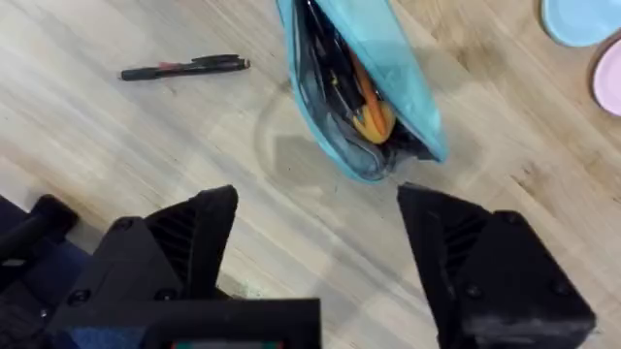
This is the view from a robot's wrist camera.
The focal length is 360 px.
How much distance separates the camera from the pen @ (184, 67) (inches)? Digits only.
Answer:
14.0
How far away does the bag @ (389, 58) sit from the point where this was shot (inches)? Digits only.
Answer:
11.1
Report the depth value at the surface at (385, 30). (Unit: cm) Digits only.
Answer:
28.5
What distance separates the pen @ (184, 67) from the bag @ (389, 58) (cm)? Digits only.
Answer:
20.5
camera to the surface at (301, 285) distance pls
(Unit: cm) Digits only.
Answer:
44.2
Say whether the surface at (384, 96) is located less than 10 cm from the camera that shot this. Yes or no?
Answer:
No.
